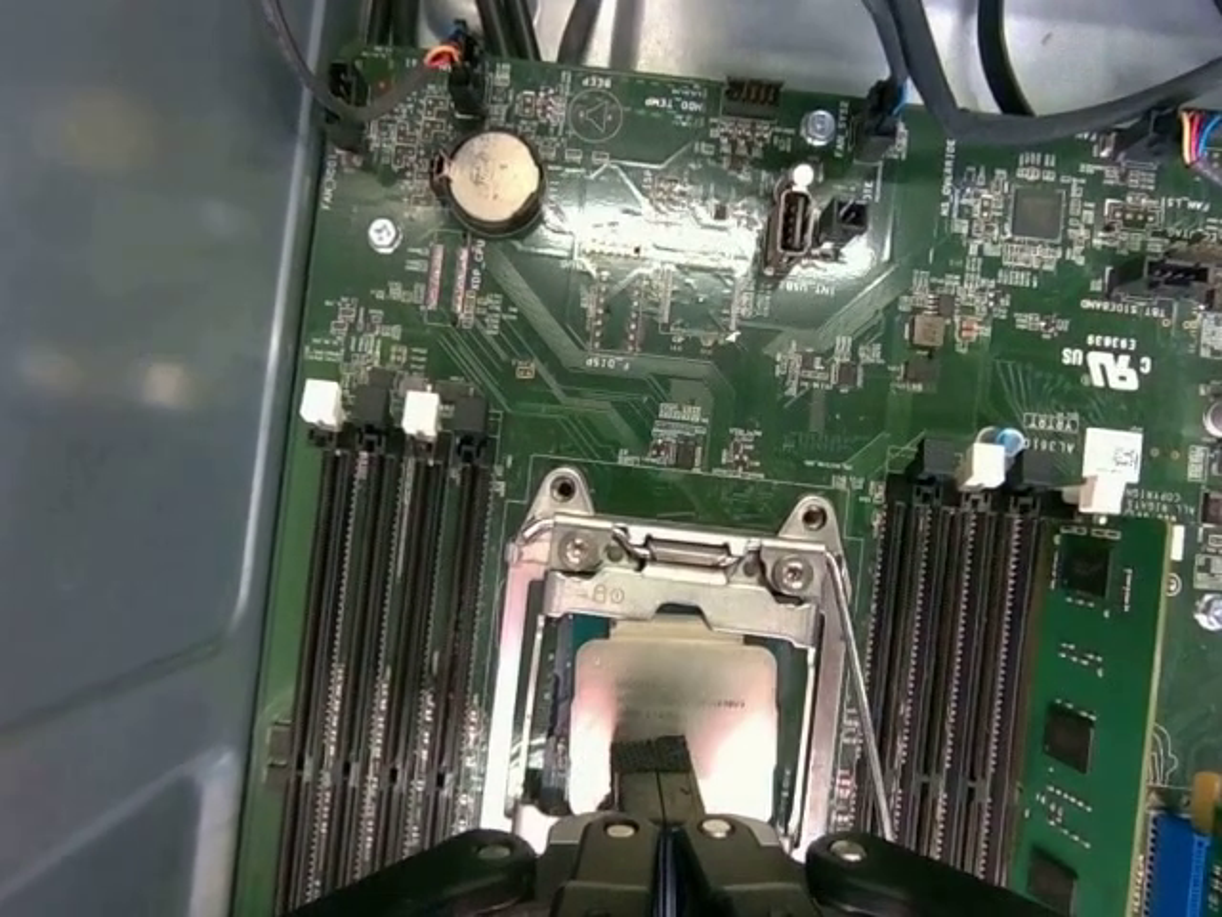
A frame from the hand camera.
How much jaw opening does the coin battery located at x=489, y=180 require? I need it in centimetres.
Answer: Maybe 2.3 cm.
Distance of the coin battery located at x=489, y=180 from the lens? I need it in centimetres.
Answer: Roughly 16.4 cm from the viewpoint.
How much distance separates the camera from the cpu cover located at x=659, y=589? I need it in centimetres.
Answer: Roughly 16.1 cm from the viewpoint.
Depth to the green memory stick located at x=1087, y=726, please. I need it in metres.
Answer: The green memory stick located at x=1087, y=726 sits about 0.146 m away.
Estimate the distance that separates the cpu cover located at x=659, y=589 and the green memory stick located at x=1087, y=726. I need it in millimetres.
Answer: That's roughly 87 mm.
